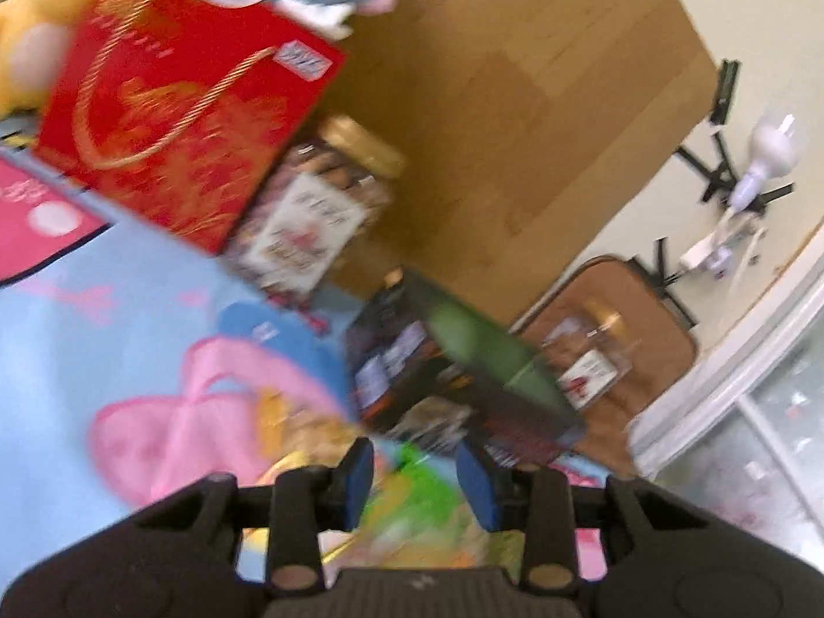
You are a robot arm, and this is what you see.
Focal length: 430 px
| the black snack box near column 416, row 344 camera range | 0.28m. |
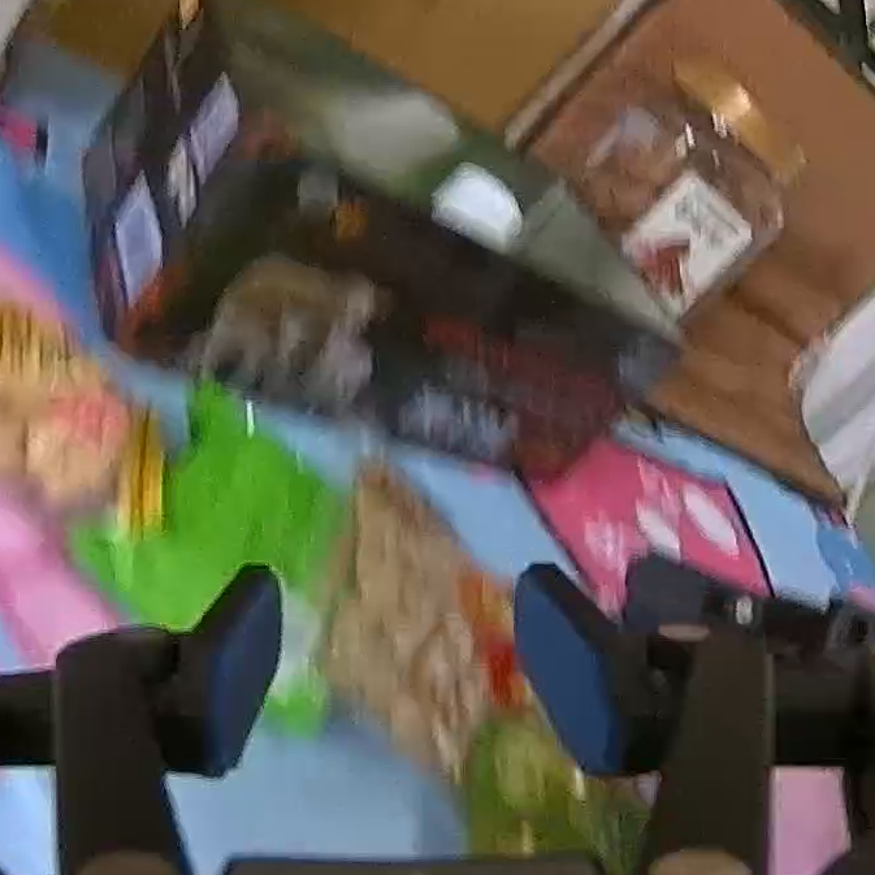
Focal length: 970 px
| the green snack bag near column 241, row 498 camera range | 0.23m. |
